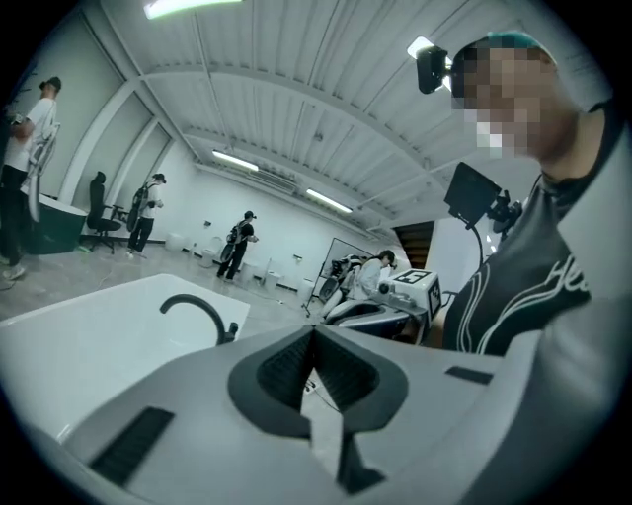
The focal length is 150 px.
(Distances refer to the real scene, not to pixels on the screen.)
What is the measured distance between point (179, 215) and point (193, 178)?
1119mm

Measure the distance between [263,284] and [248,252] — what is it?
0.965m

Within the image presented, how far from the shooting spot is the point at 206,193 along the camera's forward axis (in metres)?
3.419

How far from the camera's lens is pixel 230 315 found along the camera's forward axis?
93.5cm

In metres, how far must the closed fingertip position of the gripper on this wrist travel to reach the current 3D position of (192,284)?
1.210

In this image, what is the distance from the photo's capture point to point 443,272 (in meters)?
2.024

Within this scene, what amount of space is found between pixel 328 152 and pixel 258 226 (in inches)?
102.18

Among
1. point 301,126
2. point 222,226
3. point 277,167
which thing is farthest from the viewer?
point 222,226

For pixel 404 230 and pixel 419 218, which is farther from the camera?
pixel 404 230

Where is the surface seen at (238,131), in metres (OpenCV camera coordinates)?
(-1.362, -2.218, 2.097)

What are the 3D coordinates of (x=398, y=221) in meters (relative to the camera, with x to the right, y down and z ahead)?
(1.937, -0.710, 3.064)

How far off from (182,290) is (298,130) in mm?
2421

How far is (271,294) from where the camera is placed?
310.2 centimetres

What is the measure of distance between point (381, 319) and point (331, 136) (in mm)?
2375

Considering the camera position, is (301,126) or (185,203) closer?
(301,126)

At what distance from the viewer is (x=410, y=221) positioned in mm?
2837

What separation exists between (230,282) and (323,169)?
9.612ft

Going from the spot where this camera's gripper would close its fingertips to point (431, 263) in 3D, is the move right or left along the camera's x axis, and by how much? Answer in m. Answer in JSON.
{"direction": "right", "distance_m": 2.072}

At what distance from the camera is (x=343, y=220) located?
4.179 meters

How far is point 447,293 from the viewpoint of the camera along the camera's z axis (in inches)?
73.90

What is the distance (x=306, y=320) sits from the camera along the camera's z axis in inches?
96.26

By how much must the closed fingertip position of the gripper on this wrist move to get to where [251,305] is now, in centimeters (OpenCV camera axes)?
(-99.4, 79.1, 209.1)

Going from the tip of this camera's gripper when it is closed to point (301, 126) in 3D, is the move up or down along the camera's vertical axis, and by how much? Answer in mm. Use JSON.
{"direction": "up", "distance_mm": 1850}

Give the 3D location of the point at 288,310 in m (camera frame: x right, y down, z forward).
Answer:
(-0.448, 1.070, 2.624)

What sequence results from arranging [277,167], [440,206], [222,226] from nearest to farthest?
[440,206] → [277,167] → [222,226]

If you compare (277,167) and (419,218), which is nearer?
(419,218)

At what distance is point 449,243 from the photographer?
6.644ft
